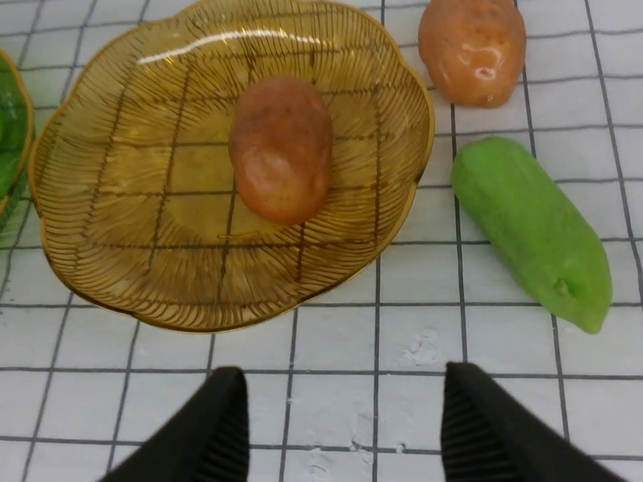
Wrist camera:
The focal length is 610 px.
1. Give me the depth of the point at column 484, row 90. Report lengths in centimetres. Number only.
37.3
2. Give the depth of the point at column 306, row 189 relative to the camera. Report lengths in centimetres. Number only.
34.6
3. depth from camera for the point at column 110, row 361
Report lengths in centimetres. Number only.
36.0
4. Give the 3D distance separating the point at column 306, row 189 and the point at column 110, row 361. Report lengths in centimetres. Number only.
15.4
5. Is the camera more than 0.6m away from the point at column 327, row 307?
Nope.
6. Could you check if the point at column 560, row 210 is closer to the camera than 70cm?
Yep.
